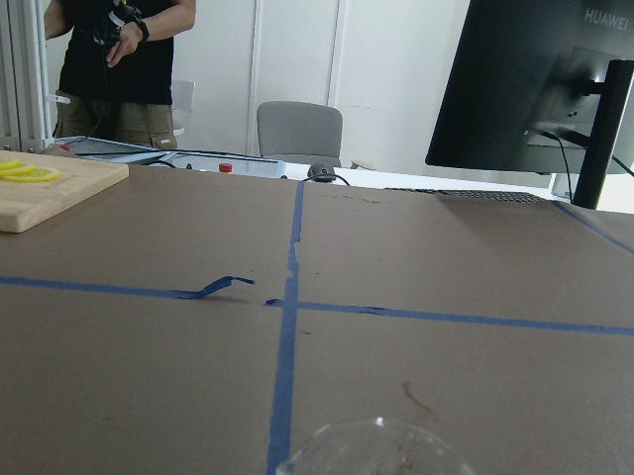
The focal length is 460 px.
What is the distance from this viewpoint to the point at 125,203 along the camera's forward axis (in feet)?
1.667

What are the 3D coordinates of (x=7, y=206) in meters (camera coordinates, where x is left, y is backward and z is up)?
(0.276, -0.405, 0.026)

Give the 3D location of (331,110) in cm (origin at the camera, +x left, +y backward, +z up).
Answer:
(-6.4, -221.5, 60.9)

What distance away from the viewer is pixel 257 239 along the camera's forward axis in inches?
17.66

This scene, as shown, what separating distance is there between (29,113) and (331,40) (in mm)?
2006

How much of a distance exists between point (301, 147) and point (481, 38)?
155.4 cm

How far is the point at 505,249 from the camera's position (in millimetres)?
500

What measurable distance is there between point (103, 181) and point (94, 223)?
0.115 meters

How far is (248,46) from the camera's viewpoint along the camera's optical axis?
2378mm

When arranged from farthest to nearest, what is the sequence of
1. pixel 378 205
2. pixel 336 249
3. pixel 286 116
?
1. pixel 286 116
2. pixel 378 205
3. pixel 336 249

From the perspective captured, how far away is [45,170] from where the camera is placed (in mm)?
516

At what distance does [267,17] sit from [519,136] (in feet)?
6.255

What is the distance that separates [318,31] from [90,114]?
129.2 centimetres

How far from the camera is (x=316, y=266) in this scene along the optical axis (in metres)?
0.401

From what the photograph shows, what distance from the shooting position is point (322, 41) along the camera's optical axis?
2.384 metres

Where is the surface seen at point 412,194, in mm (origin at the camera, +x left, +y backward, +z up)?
(-144, -700, 64)

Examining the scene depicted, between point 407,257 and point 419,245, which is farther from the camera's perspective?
point 419,245

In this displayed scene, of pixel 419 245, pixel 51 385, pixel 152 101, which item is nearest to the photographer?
pixel 51 385

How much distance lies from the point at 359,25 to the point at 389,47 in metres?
0.199

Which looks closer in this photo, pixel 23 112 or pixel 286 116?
pixel 23 112

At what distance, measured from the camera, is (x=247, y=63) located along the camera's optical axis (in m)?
2.408

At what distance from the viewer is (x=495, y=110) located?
29.61 inches

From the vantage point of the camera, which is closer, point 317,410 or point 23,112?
point 317,410
